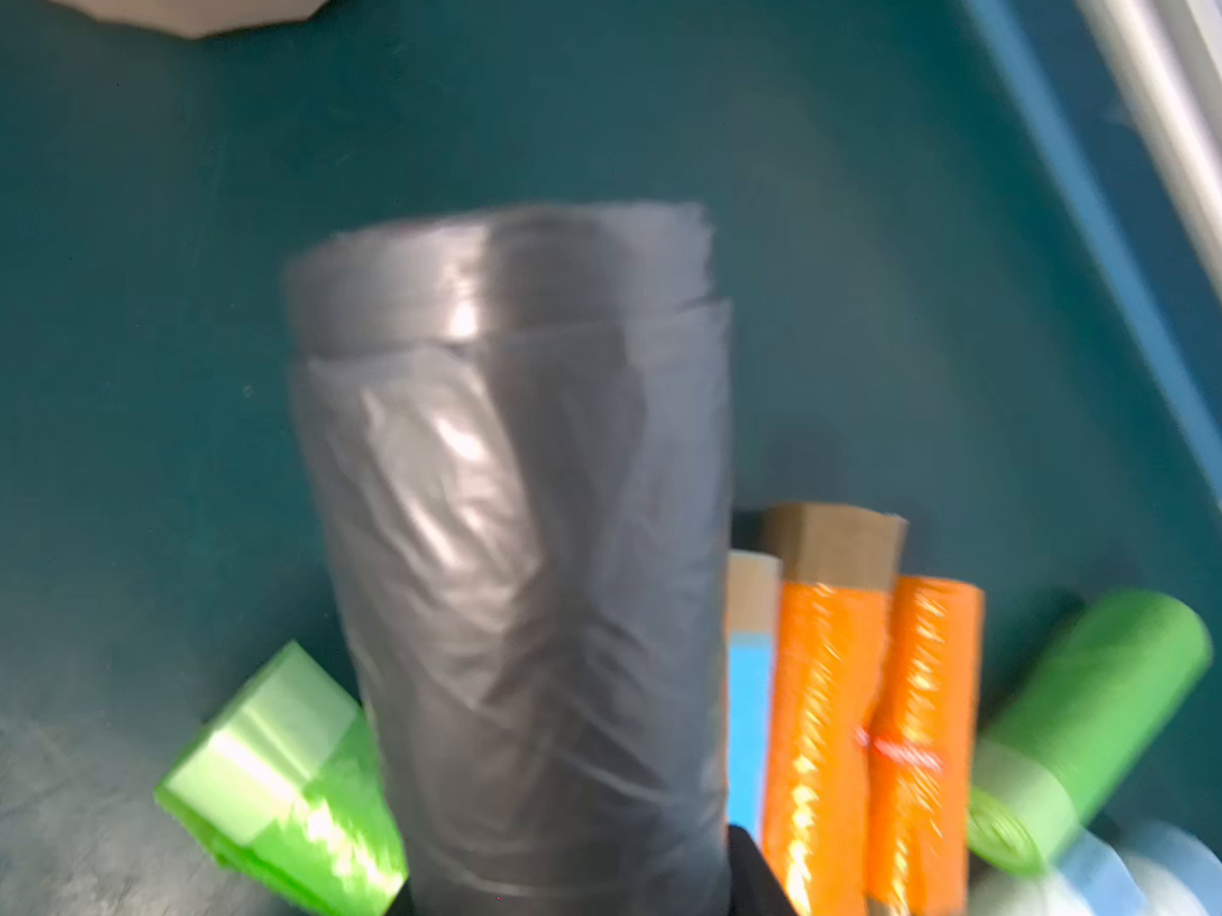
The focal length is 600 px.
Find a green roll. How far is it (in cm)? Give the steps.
Pixel: (1114, 677)
Edges: (976, 854), (1173, 598)
Size in the image = √((1173 − 976)² + (854 − 598)²) = 323 px
Actual size ≈ 14.9 cm
Distance = focal length × actual size / size in the image = 600 × 14.9 / 323 = 27.7 cm
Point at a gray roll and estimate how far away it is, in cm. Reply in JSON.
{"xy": [512, 418], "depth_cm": 5.3}
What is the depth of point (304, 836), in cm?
15.7
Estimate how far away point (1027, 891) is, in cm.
25.1
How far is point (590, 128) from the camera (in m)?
0.234
